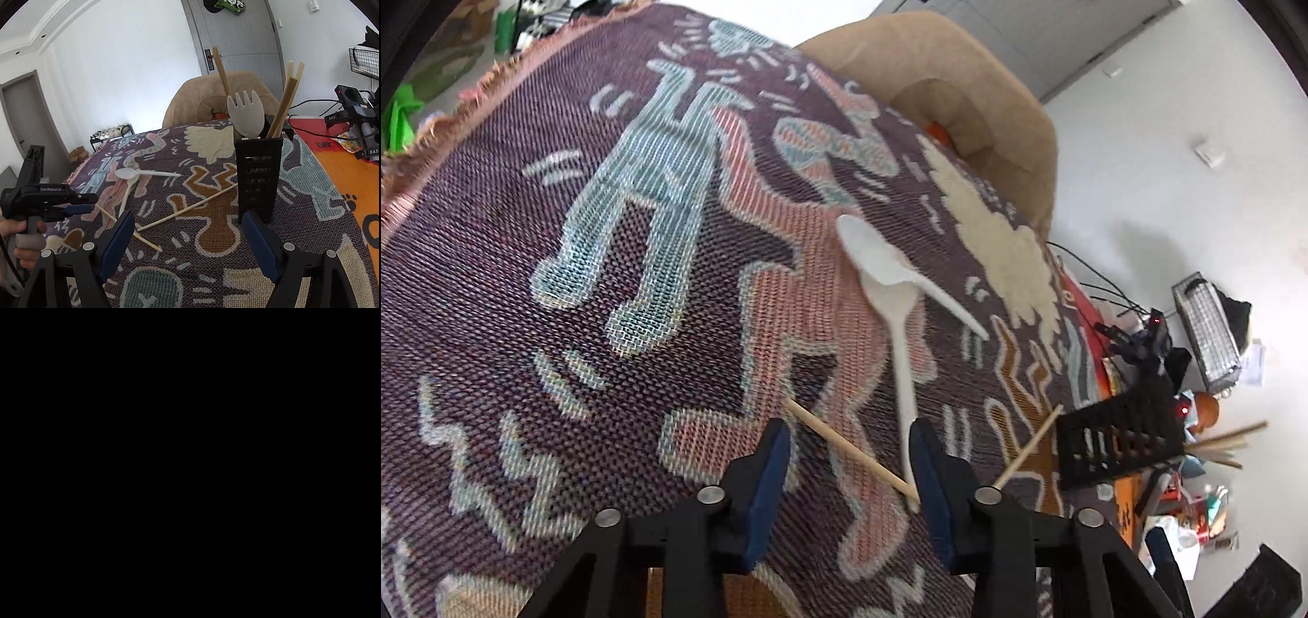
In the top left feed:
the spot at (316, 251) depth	0.122 meters
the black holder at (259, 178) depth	0.155 meters
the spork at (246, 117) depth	0.121 meters
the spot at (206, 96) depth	0.725 meters
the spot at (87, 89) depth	1.815 meters
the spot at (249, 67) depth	1.440 meters
